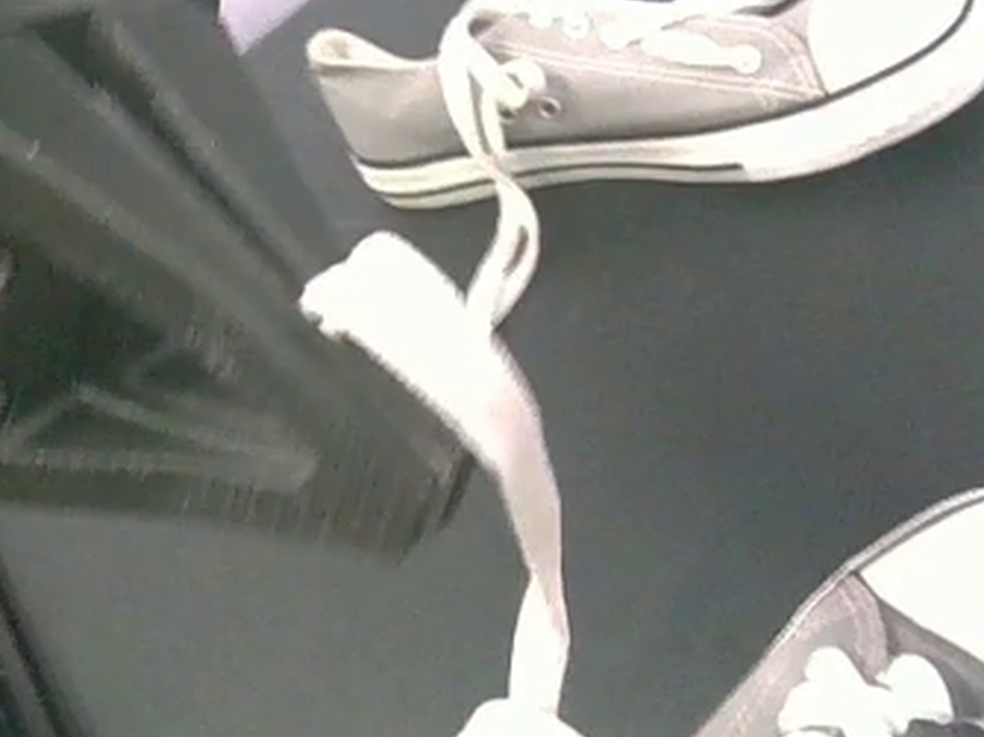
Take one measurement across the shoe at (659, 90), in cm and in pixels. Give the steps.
Physical size ≈ 6.5 cm
Opposite edges: (652, 0), (666, 179)
Size in pixels = √((666 - 652)² + (179 - 0)²) = 180 px
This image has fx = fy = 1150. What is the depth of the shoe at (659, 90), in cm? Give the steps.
Depth = focal length × physical size / size in pixels = 1150 × 6.5 / 180 = 41.5 cm
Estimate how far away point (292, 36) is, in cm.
62.9
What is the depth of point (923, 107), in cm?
38.2
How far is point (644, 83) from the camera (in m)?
0.413
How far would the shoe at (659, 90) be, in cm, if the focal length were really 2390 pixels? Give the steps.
Depth = focal length × physical size / size in pixels = 2390 × 6.5 / 180 = 86.3 cm
